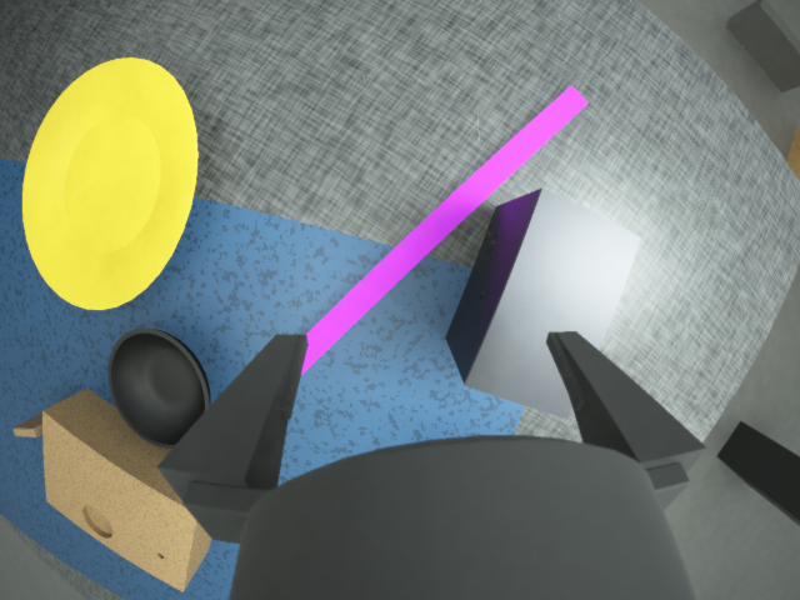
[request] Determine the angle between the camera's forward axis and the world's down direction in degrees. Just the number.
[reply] 8
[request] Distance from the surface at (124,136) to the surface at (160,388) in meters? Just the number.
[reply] 0.171
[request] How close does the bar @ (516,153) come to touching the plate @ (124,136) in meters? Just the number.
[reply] 0.088
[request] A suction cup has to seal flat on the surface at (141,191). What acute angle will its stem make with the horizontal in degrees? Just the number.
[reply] 90
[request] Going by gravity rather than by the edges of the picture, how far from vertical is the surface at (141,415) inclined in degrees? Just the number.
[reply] 30
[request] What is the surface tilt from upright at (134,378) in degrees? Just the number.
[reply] 42
